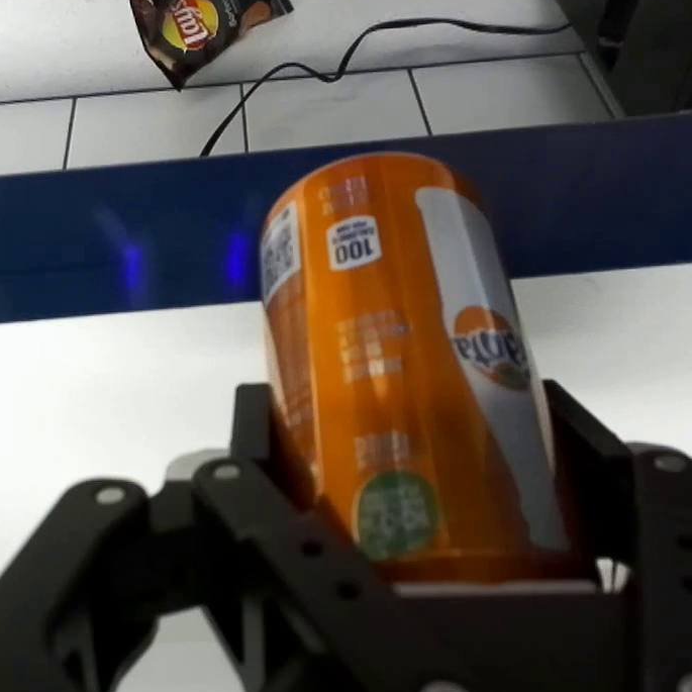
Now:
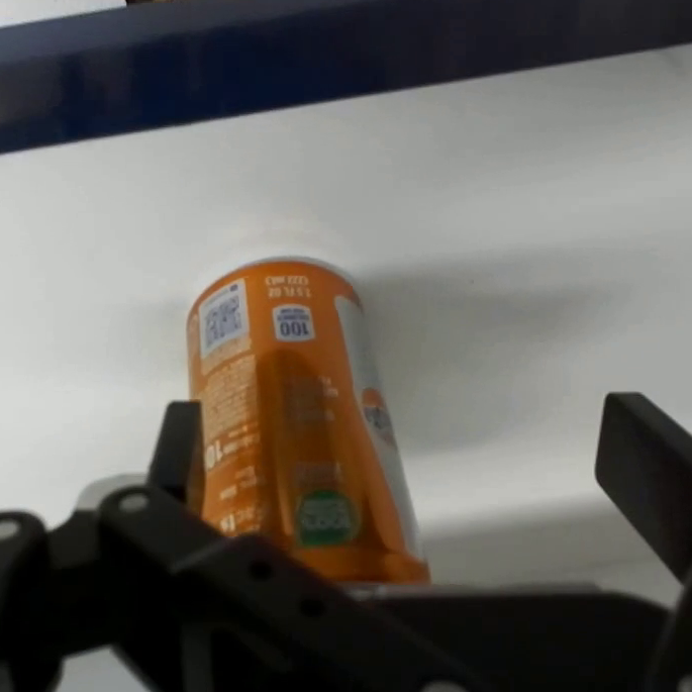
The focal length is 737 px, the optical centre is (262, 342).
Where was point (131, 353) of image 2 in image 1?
[130, 455]
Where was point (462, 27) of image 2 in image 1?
hidden
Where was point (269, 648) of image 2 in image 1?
on the gripper
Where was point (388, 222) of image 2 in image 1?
hidden
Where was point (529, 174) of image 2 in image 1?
hidden
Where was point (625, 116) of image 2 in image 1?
[552, 315]
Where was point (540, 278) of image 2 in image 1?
hidden
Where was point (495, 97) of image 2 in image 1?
hidden
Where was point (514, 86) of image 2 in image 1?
hidden
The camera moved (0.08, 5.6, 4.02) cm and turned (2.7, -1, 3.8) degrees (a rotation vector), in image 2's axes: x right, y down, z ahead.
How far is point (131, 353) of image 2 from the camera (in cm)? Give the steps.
Match in image 1: (130, 455)
Lens distortion: small
With the camera's turn undone = (130, 455) rotated by (-2.7, 1, -3.8) degrees = (151, 499)
Parallax in y = 499 - 353 = 146 px
Pixels from centre = 499 - 342 = 157 px
Depth = (focal length * move down - pixels from centre * move ahead) / parallax = (737 * 5.6 - 157 * 4.02) / 146 = (4127.2 - 631.14) / 146 = 3496.06 / 146 = 23.9 cm
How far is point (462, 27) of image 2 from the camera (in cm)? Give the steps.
Match in image 1: hidden, so can't triangulate
Depth: about 18.0 cm
